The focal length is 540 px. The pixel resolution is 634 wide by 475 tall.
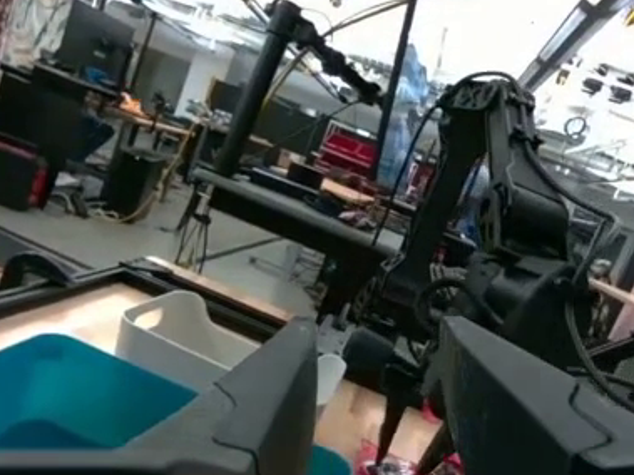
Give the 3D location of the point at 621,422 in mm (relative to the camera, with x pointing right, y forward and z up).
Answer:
(36, 63, -22)

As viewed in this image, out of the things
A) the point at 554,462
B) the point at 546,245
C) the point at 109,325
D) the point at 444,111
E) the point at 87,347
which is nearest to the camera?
the point at 554,462

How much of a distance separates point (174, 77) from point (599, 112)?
3.620 m

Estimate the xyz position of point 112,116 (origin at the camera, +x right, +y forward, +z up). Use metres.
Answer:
(-1.649, 4.432, 0.981)

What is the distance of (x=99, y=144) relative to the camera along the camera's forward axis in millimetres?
4493

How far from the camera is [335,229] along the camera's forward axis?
3.587 ft

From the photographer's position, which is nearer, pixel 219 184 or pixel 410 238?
pixel 410 238

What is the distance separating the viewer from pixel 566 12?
12.093 feet

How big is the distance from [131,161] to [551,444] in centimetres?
484.6

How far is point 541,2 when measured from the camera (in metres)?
3.725

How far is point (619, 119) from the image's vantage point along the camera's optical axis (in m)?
4.305

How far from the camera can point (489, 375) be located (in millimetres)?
79

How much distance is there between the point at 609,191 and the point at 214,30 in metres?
3.635

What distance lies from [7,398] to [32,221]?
12.412 ft

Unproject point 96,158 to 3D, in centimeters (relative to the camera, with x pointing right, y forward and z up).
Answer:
(-195.1, 484.7, 70.2)

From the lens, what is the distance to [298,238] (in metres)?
1.124

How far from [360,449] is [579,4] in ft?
12.112

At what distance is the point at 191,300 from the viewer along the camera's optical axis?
0.577 metres

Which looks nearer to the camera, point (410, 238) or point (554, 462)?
point (554, 462)

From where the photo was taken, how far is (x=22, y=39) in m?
4.526

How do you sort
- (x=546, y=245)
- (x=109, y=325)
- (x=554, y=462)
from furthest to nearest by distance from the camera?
(x=109, y=325)
(x=546, y=245)
(x=554, y=462)

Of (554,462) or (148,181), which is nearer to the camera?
(554,462)

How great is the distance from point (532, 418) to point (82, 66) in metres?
4.962
